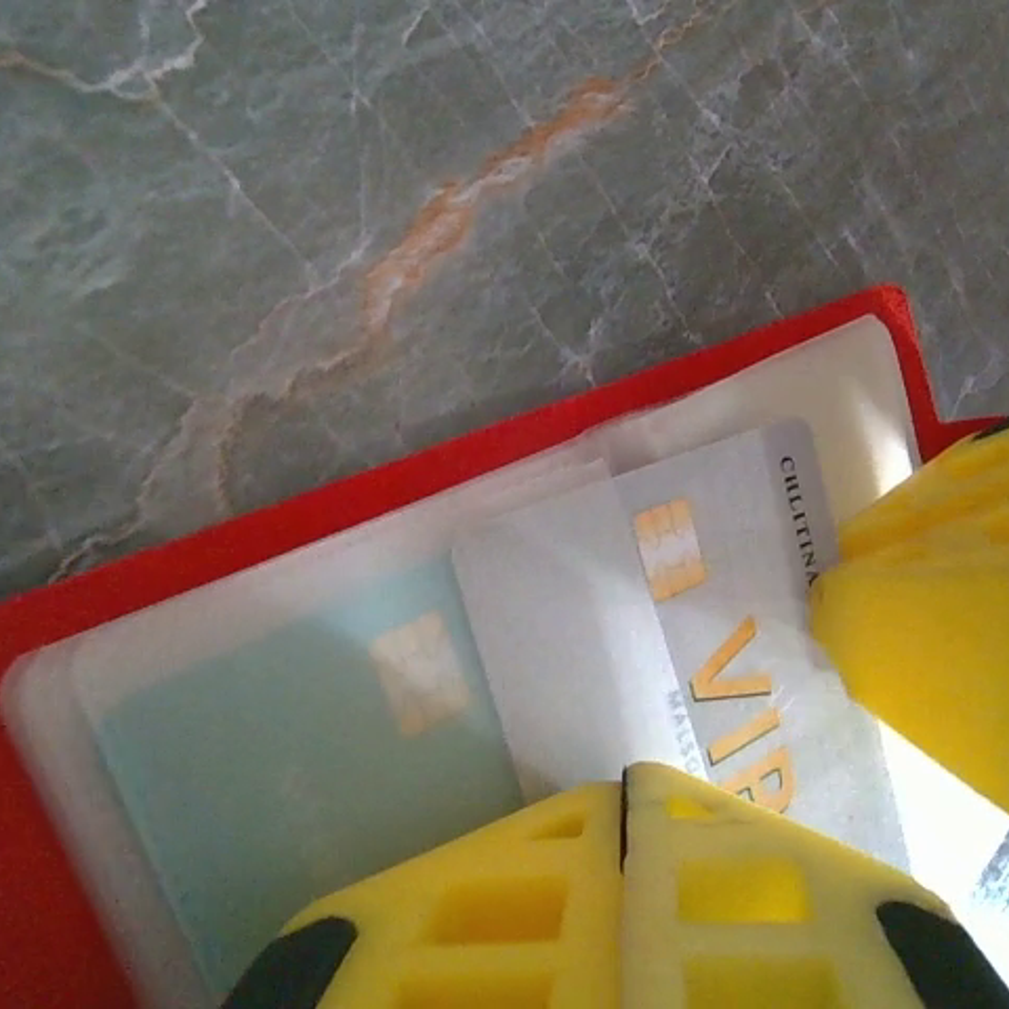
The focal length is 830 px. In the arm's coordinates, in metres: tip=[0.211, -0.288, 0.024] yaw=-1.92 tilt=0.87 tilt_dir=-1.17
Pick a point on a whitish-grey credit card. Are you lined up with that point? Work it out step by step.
Whitish-grey credit card: at (659, 633)
Where the gripper would land, going straight down: (560, 788)
Offset right in the image ≈ 0.005 m
Offset up in the image ≈ 0.020 m
Image right, in the arm's axes = (cos(yaw), sin(yaw)) = (cos(-1.92), sin(-1.92)) = (-0.342, -0.940)
Image up, in the arm's axes = (-sin(yaw), cos(yaw)) = (0.940, -0.342)
Move = offset right * image right + offset up * image up = 0.005 * (-0.342, -0.940) + 0.020 * (0.940, -0.342) = (0.017, -0.012) m
New position = tip + move = (0.211, -0.288) + (0.017, -0.012) = (0.228, -0.300) m
Distance to move = sqrt(0.017^2 + (-0.012)^2) = 0.021 m
Lined up (within 0.02 m)? 0.021 >= 0.02, so no
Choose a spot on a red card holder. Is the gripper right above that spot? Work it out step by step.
Red card holder: at (492, 450)
Where the gripper would land, going straight down: (560, 788)
Offset right in the image ≈ -0.012 m
Offset up in the image ≈ 0.042 m
Image right, in the arm's axes = (cos(yaw), sin(yaw)) = (cos(-1.92), sin(-1.92)) = (-0.342, -0.940)
Image up, in the arm's axes = (-sin(yaw), cos(yaw)) = (0.940, -0.342)
Move = offset right * image right + offset up * image up = -0.012 * (-0.342, -0.940) + 0.042 * (0.940, -0.342) = (0.044, -0.003) m
New position = tip + move = (0.211, -0.288) + (0.044, -0.003) = (0.255, -0.291) m
Distance to move = sqrt(0.044^2 + (-0.003)^2) = 0.044 m
Lined up (within 0.02 m)? 0.044 >= 0.02, so no
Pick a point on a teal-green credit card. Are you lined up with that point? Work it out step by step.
Teal-green credit card: at (282, 759)
Where the gripper would land, going straight down: (560, 788)
Offset right in the image ≈ -0.037 m
Offset up in the image ≈ 0.010 m
Image right, in the arm's axes = (cos(yaw), sin(yaw)) = (cos(-1.92), sin(-1.92)) = (-0.342, -0.940)
Image up, in the arm's axes = (-sin(yaw), cos(yaw)) = (0.940, -0.342)
Move = offset right * image right + offset up * image up = -0.037 * (-0.342, -0.940) + 0.010 * (0.940, -0.342) = (0.022, 0.031) m
New position = tip + move = (0.211, -0.288) + (0.022, 0.031) = (0.233, -0.257) m
Distance to move = sqrt(0.022^2 + 0.031^2) = 0.038 m
Lined up (within 0.02 m)? 0.038 >= 0.02, so no
